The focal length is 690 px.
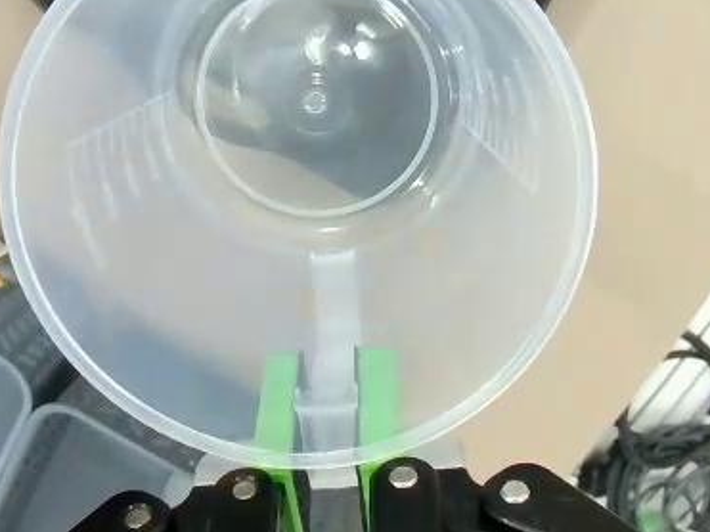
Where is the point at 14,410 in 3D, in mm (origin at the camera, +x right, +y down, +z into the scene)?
(-261, 117, 489)

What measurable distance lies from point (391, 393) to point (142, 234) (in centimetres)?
6.2

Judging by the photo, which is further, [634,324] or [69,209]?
[634,324]

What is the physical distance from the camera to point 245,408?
5.15 inches

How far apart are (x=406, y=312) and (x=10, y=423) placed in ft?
1.496

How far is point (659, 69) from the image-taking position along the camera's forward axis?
0.406 m

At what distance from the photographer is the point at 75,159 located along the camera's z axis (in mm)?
121

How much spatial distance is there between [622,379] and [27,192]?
0.457m

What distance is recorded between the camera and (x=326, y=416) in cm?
12.8

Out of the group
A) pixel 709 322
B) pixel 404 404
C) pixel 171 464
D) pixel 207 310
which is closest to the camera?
pixel 404 404

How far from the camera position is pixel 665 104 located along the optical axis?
1.356 feet

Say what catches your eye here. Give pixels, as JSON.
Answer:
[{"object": "clear plastic measuring jug", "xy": [307, 121]}]

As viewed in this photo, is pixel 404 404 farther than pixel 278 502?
Yes

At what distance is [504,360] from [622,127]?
1.150ft

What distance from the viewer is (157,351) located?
0.130 meters

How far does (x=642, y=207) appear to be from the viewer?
436 mm

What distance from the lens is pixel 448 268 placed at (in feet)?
0.498

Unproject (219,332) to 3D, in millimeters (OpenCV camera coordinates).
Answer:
(-29, 14, 146)
